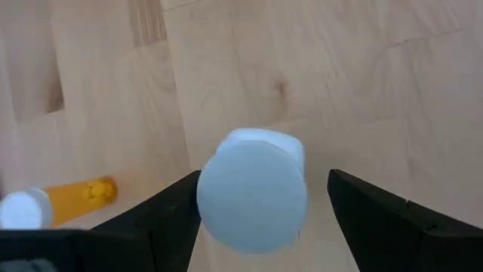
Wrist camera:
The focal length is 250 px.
the white cap @ column 252, row 189 left/right from fingers ... 0.007 m to the left
the small orange bottle @ column 35, row 208 above/below tool axis (wrist cam) ... 0.021 m down
L/R of the small orange bottle @ column 35, row 208 w.r.t. gripper ... left
TCP to the small orange bottle @ column 35, row 208 along tool axis ... 0.007 m
